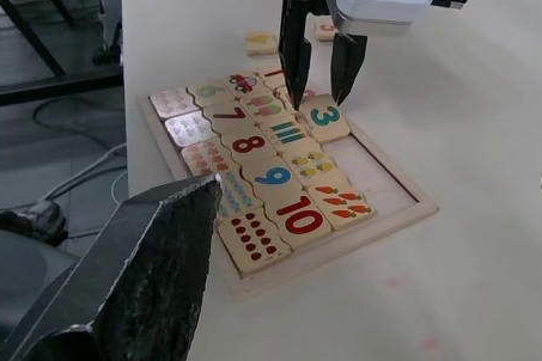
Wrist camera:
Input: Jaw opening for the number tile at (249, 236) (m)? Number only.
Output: 0.028
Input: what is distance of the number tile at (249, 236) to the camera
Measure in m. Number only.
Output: 0.252
